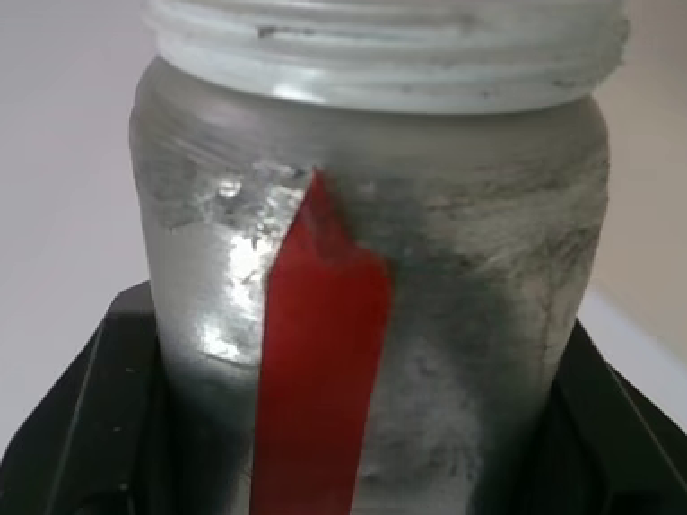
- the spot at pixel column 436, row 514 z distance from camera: 7.0 centimetres
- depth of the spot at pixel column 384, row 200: 5.4 centimetres
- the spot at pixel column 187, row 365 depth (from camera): 6.5 centimetres
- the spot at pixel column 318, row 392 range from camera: 5.9 centimetres
